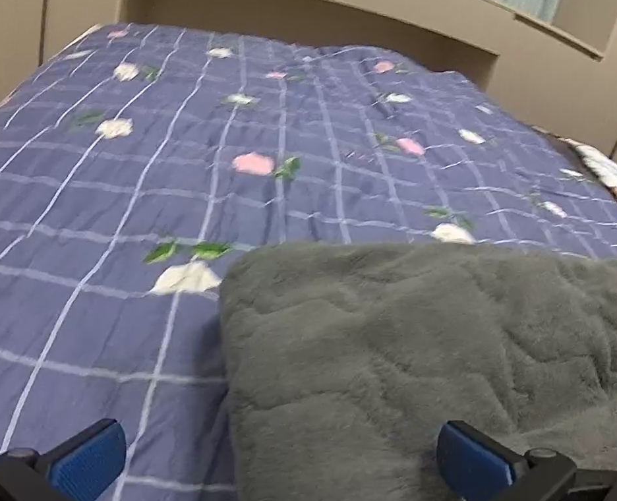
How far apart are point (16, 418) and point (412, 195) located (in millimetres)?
464

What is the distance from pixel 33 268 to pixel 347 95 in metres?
0.680

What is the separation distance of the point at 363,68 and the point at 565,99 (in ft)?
3.878

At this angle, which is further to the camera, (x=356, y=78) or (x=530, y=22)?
(x=530, y=22)

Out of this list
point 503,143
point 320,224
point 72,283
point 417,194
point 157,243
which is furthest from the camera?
point 503,143

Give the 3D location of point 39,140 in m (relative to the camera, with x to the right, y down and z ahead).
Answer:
(-0.277, -0.123, 0.447)

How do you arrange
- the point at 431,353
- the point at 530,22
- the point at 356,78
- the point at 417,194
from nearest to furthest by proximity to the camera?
the point at 431,353
the point at 417,194
the point at 356,78
the point at 530,22

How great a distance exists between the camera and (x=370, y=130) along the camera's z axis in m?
0.718

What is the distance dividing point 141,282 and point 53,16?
1.575 metres

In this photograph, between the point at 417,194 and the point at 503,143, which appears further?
the point at 503,143

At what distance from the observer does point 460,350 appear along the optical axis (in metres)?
0.172

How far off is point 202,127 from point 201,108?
0.072 meters

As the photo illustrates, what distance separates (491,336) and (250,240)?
0.241 m

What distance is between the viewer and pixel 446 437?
12.8 cm

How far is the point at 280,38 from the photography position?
1.766m

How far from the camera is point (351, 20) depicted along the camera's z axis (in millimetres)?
1688

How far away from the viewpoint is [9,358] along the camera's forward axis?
22.9 cm

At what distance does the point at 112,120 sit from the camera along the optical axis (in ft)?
1.723

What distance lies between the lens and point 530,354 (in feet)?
0.574

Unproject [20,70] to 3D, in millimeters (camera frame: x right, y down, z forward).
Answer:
(-1029, -690, 1477)

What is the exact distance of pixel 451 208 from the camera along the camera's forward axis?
1.793 ft

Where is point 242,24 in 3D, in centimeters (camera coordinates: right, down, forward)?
(-24.3, -88.0, 173.8)

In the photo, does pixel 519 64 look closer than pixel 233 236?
No
